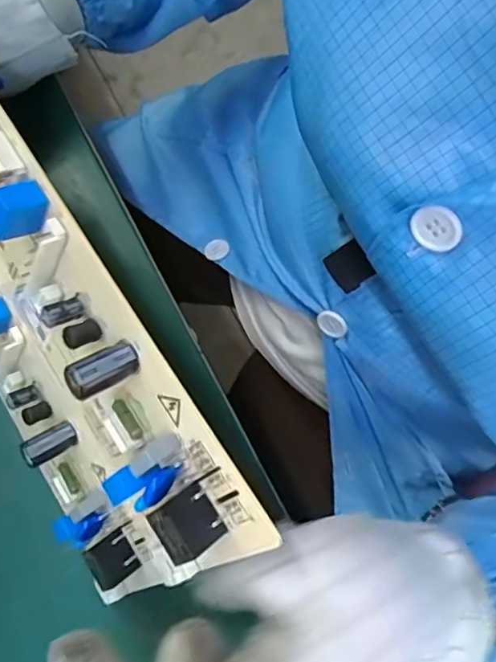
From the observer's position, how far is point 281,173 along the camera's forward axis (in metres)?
0.343

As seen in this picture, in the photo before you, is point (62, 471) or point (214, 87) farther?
point (214, 87)

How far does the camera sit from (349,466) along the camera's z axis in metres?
0.408

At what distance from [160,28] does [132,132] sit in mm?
161

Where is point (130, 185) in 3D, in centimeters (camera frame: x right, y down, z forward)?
(-10.6, -13.1, 46.8)

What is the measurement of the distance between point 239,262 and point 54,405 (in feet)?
0.649

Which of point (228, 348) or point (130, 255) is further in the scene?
point (228, 348)

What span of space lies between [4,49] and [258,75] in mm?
230

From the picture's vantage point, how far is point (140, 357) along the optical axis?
0.177 metres

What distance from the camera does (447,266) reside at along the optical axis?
0.212m

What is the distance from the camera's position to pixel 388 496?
16.87 inches

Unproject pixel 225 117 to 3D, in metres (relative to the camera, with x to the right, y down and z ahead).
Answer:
(-0.020, -0.179, 0.433)

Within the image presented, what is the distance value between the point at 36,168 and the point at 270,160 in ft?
0.671

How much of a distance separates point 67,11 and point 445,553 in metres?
0.333

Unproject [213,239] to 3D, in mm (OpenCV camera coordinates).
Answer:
(-28, -75, 421)

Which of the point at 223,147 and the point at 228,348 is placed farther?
the point at 228,348

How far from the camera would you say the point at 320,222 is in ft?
1.049

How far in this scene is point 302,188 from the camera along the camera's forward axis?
327mm

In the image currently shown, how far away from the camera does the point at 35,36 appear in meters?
0.285

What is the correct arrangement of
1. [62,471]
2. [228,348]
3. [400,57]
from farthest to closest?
1. [228,348]
2. [62,471]
3. [400,57]

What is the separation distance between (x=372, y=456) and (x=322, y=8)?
1.003 feet

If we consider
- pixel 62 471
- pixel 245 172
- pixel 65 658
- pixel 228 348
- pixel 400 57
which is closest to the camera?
pixel 65 658

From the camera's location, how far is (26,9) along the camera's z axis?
0.280 m
